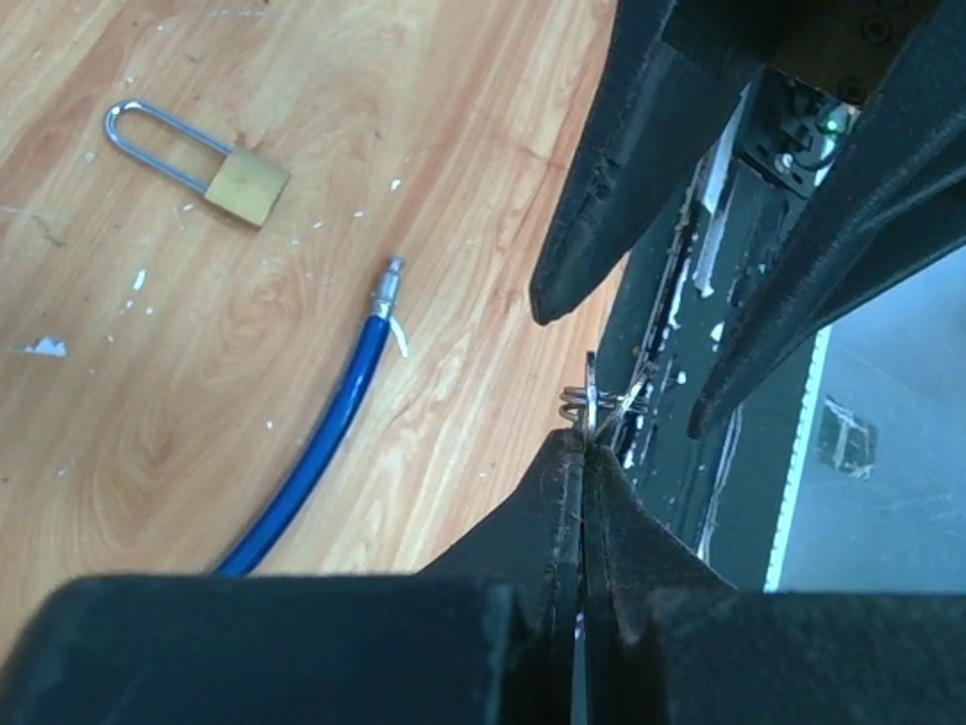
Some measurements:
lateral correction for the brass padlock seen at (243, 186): left
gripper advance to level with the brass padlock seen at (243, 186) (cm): 19
